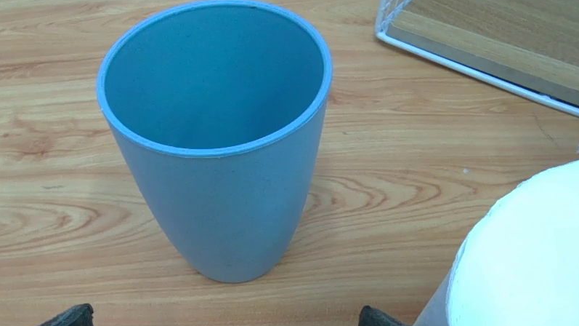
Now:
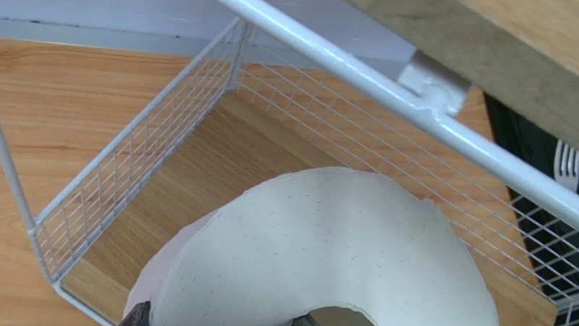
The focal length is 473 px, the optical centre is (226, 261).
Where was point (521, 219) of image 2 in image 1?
out of view
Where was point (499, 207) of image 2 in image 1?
out of view
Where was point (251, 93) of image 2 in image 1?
out of view
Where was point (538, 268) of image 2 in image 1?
out of view
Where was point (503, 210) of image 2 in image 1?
out of view
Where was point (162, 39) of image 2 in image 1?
out of view
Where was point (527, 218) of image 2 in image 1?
out of view
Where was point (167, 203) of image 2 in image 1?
out of view
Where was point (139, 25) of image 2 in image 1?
out of view
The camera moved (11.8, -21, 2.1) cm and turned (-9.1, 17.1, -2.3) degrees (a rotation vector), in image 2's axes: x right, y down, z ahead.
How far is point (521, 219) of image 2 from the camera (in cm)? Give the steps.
In image 1: out of view, so can't triangulate
Depth by eye ≈ 37.6 cm
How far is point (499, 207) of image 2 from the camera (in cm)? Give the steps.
In image 1: out of view, so can't triangulate
Depth by eye ≈ 37.7 cm
